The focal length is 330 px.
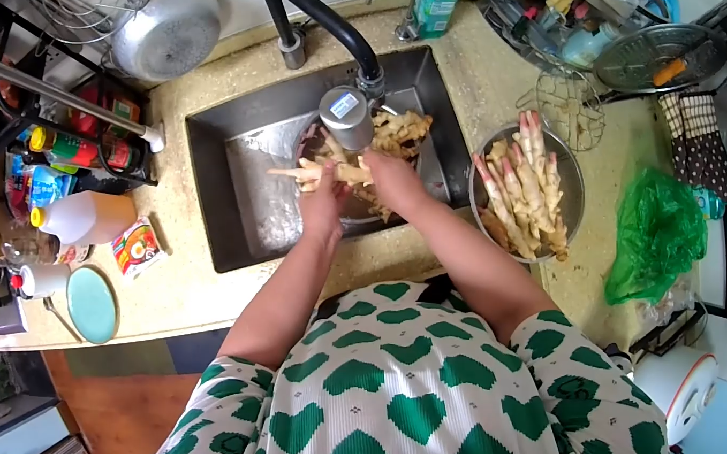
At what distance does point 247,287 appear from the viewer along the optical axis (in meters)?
0.62

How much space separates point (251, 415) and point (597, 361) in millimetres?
320

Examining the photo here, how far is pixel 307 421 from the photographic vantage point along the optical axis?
215mm

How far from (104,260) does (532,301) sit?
0.86 m

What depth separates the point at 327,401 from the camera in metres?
0.23

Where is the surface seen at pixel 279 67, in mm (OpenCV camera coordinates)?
(-171, -334, 617)

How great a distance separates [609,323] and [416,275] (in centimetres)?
52.6

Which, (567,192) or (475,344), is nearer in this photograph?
(475,344)

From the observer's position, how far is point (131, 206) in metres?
0.61

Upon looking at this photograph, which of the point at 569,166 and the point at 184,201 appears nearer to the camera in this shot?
the point at 184,201

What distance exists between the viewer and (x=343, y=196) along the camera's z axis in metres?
0.57

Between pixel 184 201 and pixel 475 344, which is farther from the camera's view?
pixel 184 201

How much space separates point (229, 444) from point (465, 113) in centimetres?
65.8

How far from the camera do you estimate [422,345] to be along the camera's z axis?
0.957 feet

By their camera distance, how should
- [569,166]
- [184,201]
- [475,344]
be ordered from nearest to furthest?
[475,344] → [184,201] → [569,166]

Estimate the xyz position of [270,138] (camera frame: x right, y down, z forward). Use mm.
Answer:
(-249, -238, 848)

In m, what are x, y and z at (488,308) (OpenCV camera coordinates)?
(0.155, 0.101, 0.381)

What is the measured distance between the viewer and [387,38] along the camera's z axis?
0.63 m

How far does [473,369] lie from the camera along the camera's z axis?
0.25 metres

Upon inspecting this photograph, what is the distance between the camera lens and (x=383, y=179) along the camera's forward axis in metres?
0.52

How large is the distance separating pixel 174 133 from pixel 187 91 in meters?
0.10

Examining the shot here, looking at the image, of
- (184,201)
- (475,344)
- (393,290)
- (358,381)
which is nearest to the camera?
(358,381)

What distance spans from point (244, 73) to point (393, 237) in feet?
1.51
